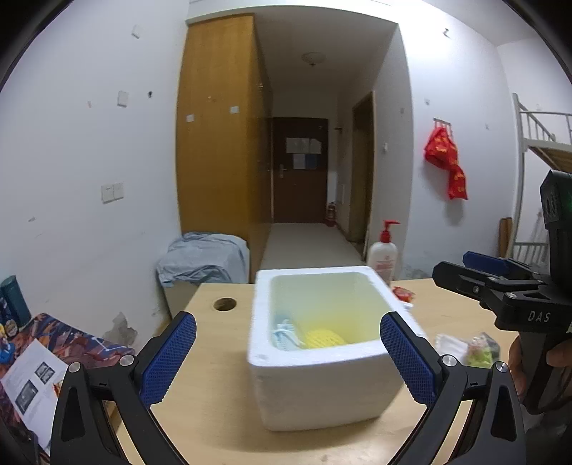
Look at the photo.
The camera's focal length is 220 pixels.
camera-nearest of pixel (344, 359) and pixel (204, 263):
pixel (344, 359)
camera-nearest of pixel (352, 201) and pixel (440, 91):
pixel (440, 91)
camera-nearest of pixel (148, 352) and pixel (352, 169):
pixel (148, 352)
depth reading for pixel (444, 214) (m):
1.54
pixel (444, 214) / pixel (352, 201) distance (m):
1.58
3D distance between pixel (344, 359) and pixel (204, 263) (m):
1.27
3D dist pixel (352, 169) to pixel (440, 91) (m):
1.81
